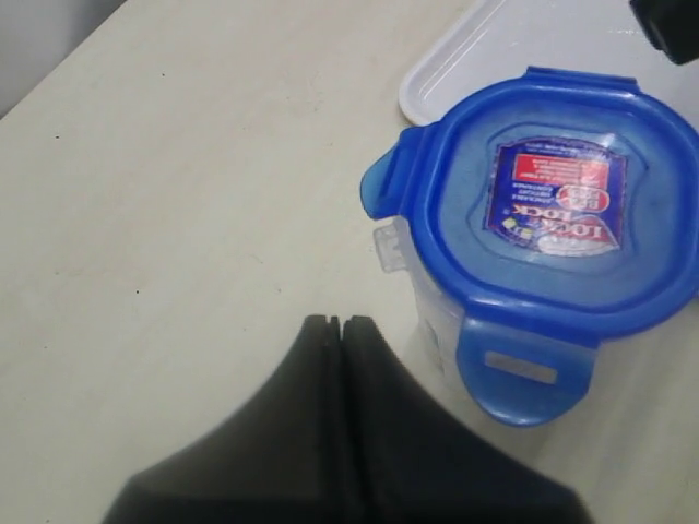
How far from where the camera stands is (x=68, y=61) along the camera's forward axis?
463mm

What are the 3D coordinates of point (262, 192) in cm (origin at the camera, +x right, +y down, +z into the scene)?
(-5.9, -3.1, 37.5)

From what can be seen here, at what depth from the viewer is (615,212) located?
0.149m

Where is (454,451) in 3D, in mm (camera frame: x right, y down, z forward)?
(13, 26, 67)

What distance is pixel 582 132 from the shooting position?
161 mm

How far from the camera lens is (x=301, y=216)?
36.1cm

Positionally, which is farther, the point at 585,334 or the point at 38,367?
the point at 38,367

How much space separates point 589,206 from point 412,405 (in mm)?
97

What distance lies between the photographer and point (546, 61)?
1.240 feet

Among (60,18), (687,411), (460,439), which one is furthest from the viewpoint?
(60,18)

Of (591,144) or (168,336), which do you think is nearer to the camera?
(591,144)

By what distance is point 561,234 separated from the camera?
5.85 inches

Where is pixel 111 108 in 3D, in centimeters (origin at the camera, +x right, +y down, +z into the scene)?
(-18.8, -10.3, 43.2)

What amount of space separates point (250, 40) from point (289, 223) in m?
0.171

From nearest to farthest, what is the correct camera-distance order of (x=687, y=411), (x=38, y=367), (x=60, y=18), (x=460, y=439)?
(x=460, y=439) → (x=687, y=411) → (x=38, y=367) → (x=60, y=18)

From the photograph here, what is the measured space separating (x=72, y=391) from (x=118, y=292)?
2.62 inches

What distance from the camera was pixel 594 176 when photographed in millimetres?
155

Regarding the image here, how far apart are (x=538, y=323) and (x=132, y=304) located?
0.952ft

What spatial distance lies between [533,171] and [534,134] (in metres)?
0.013

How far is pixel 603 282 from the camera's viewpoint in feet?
0.465

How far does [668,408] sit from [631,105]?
0.626 ft

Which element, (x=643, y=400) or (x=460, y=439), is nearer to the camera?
(x=460, y=439)

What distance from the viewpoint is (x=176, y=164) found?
0.398 meters
